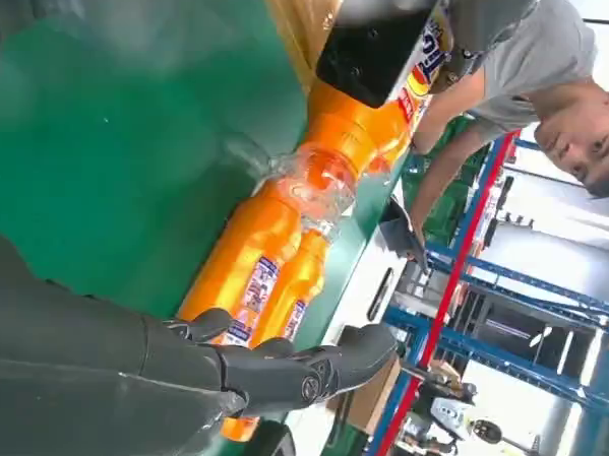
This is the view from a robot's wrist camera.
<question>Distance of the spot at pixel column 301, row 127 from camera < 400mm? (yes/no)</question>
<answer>no</answer>
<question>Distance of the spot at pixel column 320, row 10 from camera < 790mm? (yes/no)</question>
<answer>yes</answer>
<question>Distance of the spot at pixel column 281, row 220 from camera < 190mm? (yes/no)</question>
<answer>no</answer>
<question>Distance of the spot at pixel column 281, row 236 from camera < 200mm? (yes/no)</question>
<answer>no</answer>
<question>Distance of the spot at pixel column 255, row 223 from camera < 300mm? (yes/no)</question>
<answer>no</answer>
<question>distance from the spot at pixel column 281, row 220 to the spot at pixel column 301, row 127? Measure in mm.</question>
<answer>Just about 152mm.</answer>
